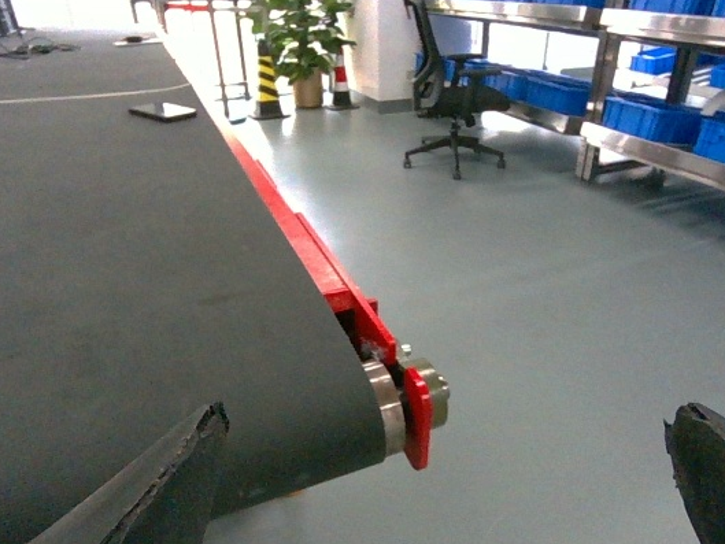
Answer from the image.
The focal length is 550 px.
Prompt: depth from camera for the point at column 292, row 354
[centimeters] Roughly is fine. Digits only.
Response: 48

Prompt: The point at column 47, row 510 to the point at column 81, row 532, how far, in centimeters? Roughly is fine. Digits only.
Response: 37

Prompt: From where this photo was taken, how far away is the point at column 47, row 510, in centimeters? Roughly is fine. Digits only.
Response: 37

Prompt: depth from camera for the point at column 121, row 241
[centimeters] Roughly is fine. Digits only.
Response: 70

